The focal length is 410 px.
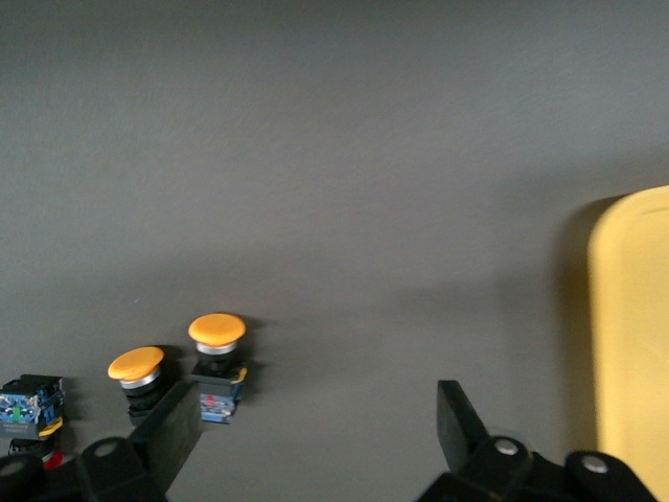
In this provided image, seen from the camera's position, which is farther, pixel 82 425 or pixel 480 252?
pixel 82 425

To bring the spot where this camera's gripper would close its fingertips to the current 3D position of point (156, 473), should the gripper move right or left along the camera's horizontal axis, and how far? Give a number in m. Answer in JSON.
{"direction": "left", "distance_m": 0.042}

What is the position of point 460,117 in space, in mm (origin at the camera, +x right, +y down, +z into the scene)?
(85, -94, 280)

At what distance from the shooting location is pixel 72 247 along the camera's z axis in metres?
0.308

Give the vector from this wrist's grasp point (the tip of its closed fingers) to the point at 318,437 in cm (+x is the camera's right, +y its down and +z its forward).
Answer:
(-0.6, 9.8, 17.9)

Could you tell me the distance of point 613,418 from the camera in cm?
29.6

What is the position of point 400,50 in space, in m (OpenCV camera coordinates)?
(0.043, -0.136, 0.271)

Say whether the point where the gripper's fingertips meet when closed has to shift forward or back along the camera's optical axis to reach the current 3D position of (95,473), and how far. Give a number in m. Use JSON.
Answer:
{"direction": "back", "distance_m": 0.068}

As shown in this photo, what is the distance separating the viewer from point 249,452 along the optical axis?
34.8 centimetres

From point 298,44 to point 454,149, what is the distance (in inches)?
5.06

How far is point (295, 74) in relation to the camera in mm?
276

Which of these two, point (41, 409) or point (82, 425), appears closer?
point (41, 409)

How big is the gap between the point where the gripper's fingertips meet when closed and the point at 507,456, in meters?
0.084

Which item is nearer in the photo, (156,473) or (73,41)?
(156,473)

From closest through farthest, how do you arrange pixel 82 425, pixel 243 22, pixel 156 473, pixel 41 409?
pixel 156 473, pixel 243 22, pixel 41 409, pixel 82 425

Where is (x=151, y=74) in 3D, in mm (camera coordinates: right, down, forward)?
(-129, -123, 278)

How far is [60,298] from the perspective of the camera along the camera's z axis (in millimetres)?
319

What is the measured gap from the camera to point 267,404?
33.7cm

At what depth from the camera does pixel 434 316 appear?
0.314m

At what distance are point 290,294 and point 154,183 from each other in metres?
0.129

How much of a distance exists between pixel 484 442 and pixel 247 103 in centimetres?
25.4

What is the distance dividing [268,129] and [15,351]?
0.916 ft

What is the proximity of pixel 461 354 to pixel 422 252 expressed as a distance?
3.53 inches

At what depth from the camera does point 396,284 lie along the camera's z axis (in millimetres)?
309

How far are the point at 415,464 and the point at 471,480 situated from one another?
0.962ft

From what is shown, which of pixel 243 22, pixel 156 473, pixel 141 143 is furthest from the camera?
pixel 141 143

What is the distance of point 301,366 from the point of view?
32.8cm
